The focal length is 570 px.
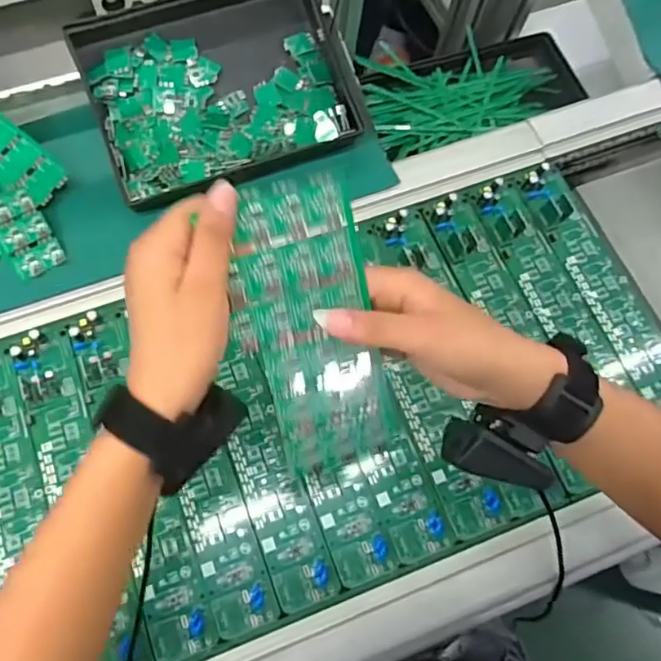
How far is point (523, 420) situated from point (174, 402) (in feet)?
0.674

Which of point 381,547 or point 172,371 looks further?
point 381,547

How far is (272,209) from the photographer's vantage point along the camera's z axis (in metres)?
0.309

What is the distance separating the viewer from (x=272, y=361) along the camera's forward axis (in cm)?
32.1

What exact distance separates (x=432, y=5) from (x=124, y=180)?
2.293 ft

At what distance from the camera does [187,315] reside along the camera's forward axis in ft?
0.911

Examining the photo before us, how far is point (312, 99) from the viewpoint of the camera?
1.840 ft

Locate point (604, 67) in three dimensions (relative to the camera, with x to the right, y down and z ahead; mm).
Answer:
(325, -318, 723)

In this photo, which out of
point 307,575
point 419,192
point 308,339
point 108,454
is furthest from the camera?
point 419,192

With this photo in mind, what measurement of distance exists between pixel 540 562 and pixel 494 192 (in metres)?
0.341

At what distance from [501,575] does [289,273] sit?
30.5 cm

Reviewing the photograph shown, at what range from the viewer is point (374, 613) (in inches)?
17.64

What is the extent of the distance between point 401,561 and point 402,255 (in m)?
0.267

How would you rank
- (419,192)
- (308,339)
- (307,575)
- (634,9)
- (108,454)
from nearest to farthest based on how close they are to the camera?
(108,454) < (308,339) < (307,575) < (419,192) < (634,9)

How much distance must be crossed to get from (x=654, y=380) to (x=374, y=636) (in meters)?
0.333

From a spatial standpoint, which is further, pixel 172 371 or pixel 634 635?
pixel 634 635

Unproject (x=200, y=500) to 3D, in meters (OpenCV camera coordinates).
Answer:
(-0.108, 0.138, 0.453)

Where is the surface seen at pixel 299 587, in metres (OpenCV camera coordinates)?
(-0.027, 0.199, 0.440)

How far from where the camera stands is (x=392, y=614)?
1.476 feet

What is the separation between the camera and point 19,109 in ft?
1.693

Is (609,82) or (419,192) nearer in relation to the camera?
(419,192)

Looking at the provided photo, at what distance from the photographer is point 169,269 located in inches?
10.99

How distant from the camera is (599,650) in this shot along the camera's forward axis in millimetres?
1224
